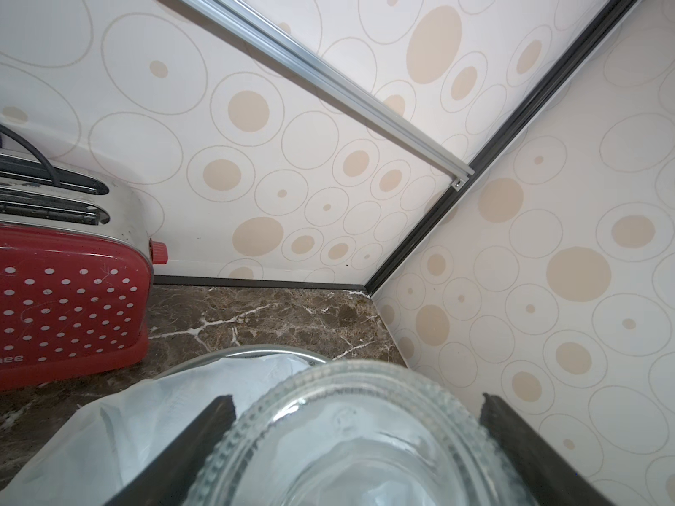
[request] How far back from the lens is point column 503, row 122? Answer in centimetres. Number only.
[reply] 65.6
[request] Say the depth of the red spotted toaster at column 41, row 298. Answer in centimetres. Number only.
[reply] 30.0
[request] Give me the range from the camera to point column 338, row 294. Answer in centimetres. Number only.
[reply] 78.6
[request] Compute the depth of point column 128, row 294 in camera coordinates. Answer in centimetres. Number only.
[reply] 34.7
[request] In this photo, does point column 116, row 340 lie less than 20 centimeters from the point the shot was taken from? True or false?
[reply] false
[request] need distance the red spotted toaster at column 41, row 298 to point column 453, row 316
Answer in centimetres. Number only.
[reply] 74.4
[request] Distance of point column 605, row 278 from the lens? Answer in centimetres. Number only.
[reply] 50.7
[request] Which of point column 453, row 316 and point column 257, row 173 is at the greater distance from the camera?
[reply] point column 453, row 316
